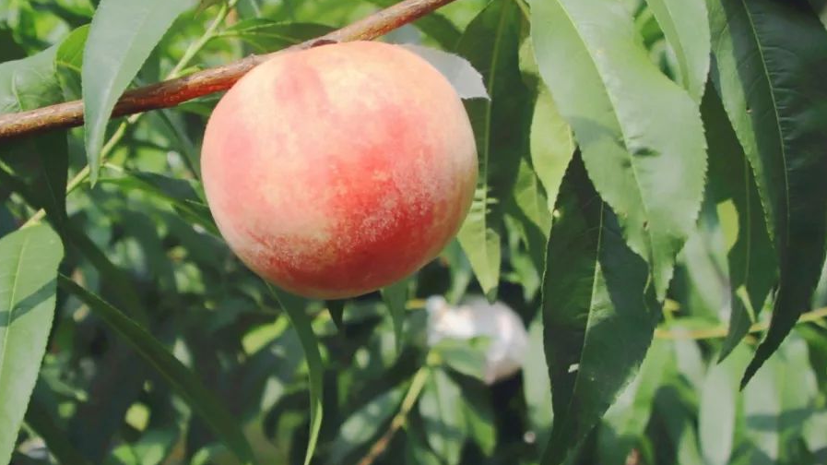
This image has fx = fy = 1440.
Prompt: Please report the distance between the lens and the point at [432, 160]. Use inches. Answer in a sentence.
Response: I'd estimate 16.4 in.

Prompt: Which one is less deep in the scene, the point at [680, 201] or the point at [631, 293]? Tell me briefly.
Response: the point at [680, 201]

Prompt: What is the depth value of the ripe peach at [339, 168] (inches)? Answer in a sentence.
Response: Its depth is about 16.0 in.

Prompt: What's the depth to the point at [635, 90] (inches)? Answer in a sentence.
Response: I'd estimate 16.1 in.

Prompt: Give the 3D distance separating the ripe peach at [339, 168] and the point at [635, 90]. Use inches. Tell me briefly.
Response: Looks like 3.4 in.

Prompt: Estimate the true distance between the point at [432, 160] and the point at [631, 293]. Use inches. Tell me briefly.
Response: Close to 3.7 in.

